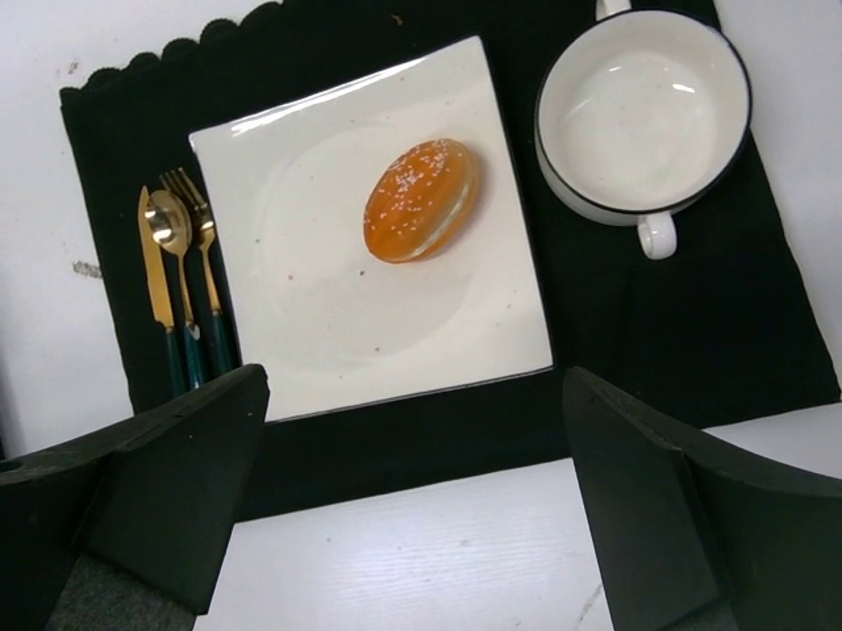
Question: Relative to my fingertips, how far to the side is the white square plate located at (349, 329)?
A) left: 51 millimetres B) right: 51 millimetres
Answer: A) left: 51 millimetres

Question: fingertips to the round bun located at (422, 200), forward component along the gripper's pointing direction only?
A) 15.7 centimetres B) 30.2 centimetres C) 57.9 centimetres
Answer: A) 15.7 centimetres

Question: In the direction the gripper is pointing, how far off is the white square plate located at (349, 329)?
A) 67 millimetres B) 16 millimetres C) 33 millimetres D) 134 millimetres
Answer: D) 134 millimetres

